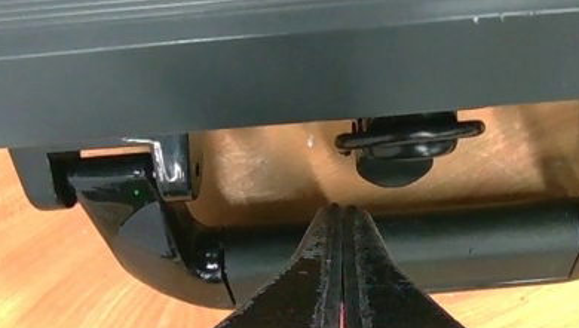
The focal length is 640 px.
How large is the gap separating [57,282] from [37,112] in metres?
0.119

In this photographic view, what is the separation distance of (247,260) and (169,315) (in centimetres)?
4.3

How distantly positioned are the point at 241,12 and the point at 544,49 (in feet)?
0.119

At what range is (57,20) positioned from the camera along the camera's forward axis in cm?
7.4

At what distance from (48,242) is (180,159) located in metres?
0.076

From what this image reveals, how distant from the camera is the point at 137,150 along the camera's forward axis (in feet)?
0.439

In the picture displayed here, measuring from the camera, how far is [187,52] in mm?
75

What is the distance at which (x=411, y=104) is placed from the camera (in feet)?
0.264

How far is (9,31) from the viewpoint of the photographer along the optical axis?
0.074 m

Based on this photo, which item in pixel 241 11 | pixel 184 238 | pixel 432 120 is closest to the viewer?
pixel 241 11

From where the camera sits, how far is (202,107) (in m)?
0.080

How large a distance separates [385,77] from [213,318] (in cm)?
12.6

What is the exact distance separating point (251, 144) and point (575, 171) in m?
0.090

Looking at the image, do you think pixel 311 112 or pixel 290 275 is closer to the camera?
pixel 311 112

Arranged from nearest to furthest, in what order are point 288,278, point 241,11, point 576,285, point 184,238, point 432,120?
point 241,11 → point 288,278 → point 432,120 → point 184,238 → point 576,285

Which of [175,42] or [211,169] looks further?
[211,169]

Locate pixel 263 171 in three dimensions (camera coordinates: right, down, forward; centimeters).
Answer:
(-0.7, 0.2, 17.7)

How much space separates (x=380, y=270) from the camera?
0.103 metres

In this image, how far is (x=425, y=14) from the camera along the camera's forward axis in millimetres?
72

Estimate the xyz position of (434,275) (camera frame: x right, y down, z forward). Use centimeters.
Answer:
(3.6, 2.8, 15.8)

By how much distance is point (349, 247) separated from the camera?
0.115 meters

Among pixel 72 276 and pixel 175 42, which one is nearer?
pixel 175 42

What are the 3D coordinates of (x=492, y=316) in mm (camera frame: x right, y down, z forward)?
(58, 44, 181)
